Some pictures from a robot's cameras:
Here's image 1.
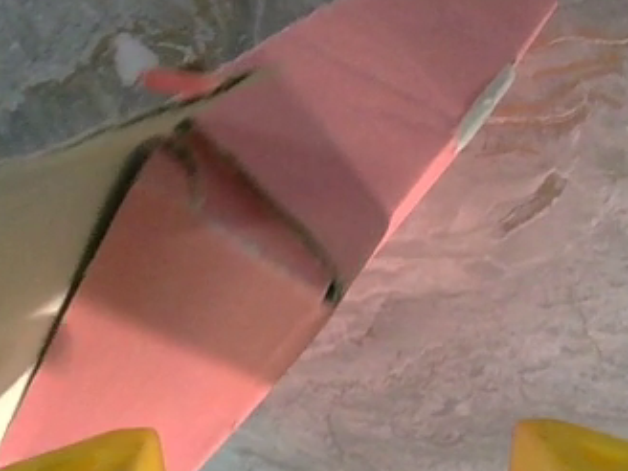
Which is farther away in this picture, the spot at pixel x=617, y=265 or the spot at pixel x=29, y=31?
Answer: spot at pixel x=29, y=31
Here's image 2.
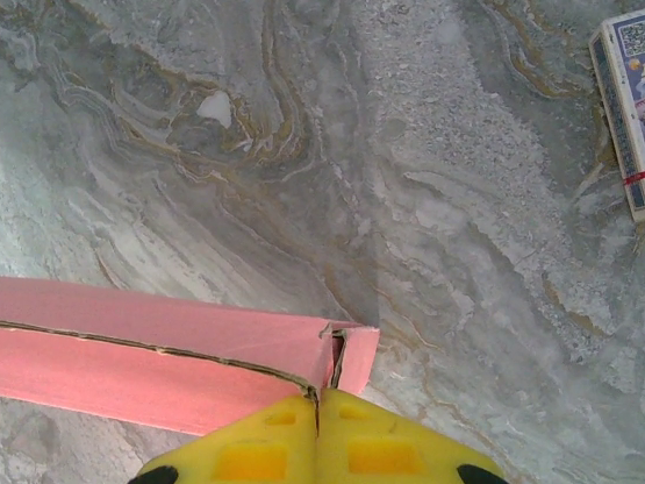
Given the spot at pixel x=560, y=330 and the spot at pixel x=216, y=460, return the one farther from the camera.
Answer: spot at pixel x=560, y=330
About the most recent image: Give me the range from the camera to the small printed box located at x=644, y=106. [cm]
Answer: 19.4
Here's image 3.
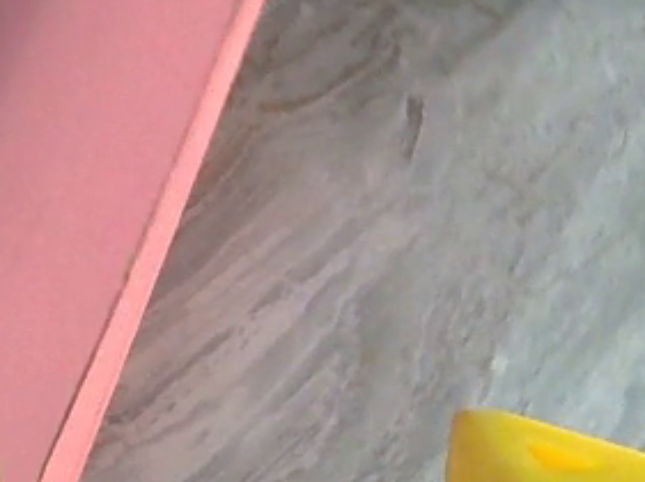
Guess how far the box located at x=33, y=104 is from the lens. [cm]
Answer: 18.5
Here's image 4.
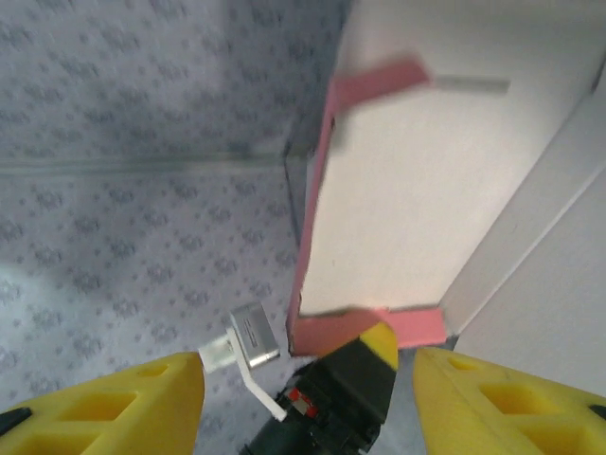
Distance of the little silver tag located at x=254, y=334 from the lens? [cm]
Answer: 25.9
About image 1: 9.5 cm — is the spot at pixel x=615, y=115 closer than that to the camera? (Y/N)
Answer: N
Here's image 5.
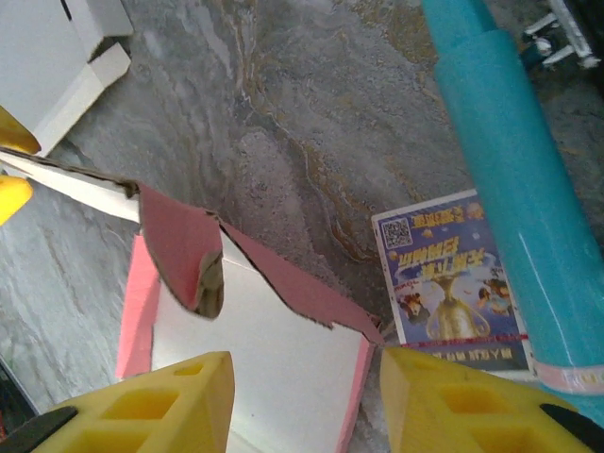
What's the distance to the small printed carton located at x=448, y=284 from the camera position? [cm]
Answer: 17.8
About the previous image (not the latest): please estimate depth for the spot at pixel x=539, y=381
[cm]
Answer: 7.1
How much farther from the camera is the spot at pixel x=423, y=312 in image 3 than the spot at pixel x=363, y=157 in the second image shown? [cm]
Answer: 4.5
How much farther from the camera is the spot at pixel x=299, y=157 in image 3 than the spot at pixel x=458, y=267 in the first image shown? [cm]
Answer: 6.7
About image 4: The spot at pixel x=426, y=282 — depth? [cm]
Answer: 29.0
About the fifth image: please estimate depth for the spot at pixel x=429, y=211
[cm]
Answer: 18.2
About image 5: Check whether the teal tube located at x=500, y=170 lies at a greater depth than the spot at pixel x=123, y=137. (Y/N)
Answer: N
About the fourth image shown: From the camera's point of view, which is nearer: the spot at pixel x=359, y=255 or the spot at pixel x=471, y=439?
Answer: spot at pixel x=471, y=439
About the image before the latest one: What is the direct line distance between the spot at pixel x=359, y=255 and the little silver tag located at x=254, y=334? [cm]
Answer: 9.2
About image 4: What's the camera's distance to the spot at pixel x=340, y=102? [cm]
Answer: 15.7
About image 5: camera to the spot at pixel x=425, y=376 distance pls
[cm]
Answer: 7.4
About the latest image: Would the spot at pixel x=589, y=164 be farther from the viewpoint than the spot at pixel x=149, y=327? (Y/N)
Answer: N
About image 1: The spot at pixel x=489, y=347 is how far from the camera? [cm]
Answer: 23.2
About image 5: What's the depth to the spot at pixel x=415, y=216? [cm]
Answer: 18.6
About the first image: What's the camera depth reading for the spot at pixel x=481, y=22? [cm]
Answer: 15.7
